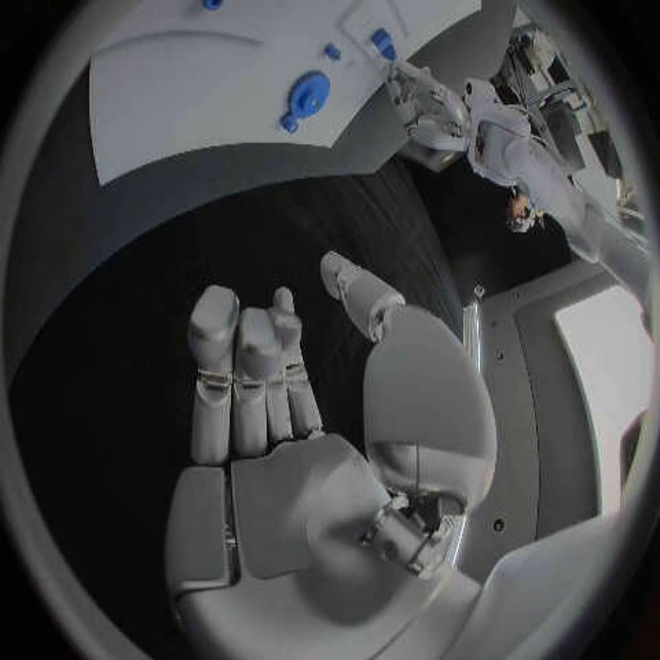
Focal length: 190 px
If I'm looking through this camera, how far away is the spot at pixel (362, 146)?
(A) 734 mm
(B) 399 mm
(B)

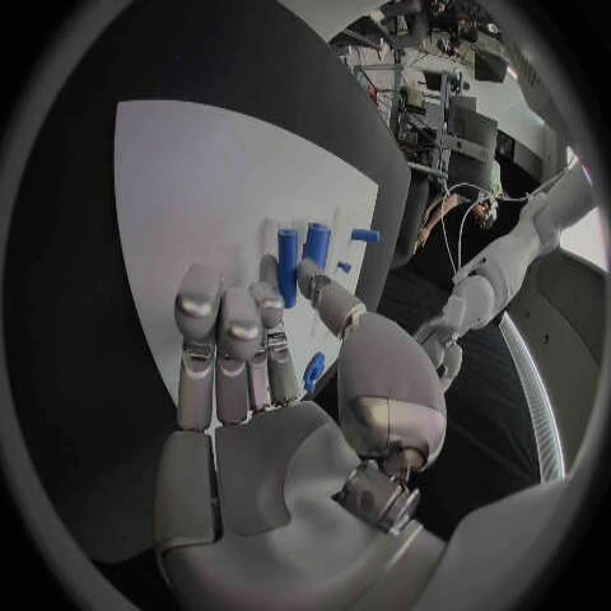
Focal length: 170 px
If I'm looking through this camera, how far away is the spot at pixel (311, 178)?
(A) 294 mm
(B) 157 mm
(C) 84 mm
(B)

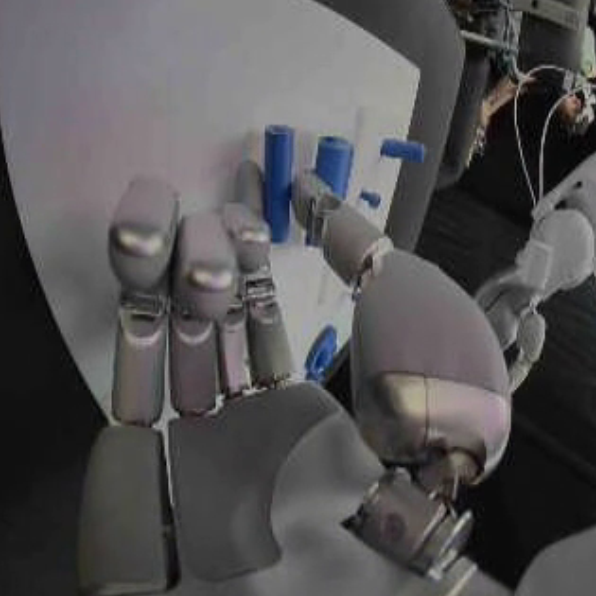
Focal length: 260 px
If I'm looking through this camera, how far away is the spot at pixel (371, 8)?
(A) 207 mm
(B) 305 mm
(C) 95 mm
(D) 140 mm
(D)

